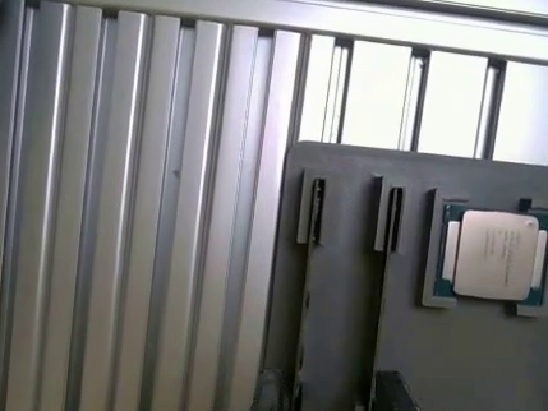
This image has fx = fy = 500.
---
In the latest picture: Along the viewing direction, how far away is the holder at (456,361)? 24.9 centimeters.
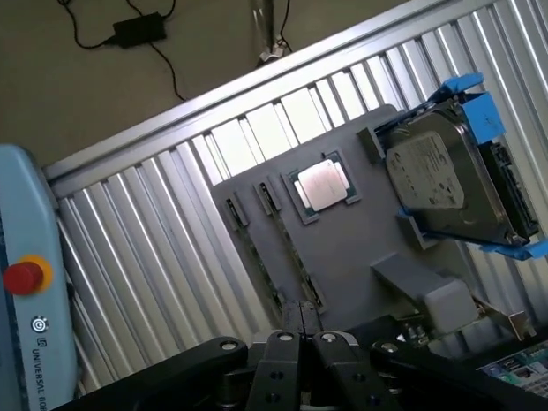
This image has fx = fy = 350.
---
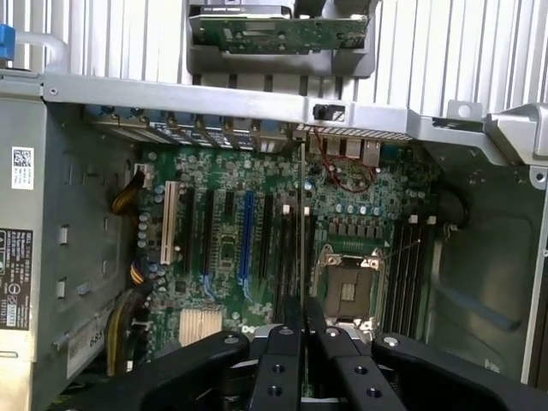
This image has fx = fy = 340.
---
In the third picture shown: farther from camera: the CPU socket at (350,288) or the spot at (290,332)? The CPU socket at (350,288).
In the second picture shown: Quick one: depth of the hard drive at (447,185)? 24.9 centimeters.
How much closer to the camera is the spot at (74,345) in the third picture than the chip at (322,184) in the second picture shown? 7.6 centimeters.
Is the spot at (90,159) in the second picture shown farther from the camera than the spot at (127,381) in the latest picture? Yes.
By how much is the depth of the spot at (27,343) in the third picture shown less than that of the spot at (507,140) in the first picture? 4.3 centimeters.
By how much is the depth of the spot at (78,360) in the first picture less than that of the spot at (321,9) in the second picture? 92.5 centimeters.
